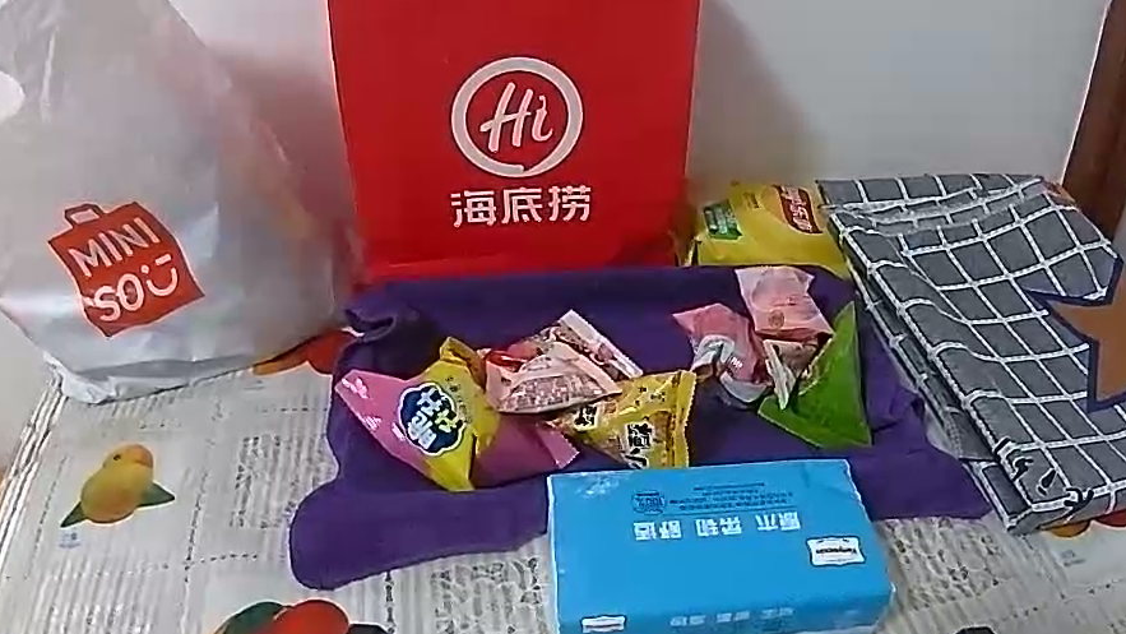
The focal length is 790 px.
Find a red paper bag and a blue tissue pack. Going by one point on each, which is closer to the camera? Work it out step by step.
Red paper bag: pixel (518, 61), depth ≈ 43.9 cm
Blue tissue pack: pixel (745, 556), depth ≈ 35.2 cm
Compare the depths: 35.2 < 43.9
Closer: blue tissue pack
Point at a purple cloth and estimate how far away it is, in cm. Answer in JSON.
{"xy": [376, 517], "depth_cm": 38.5}
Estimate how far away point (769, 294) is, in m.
0.501
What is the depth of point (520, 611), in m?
0.389
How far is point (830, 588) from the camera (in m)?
0.345
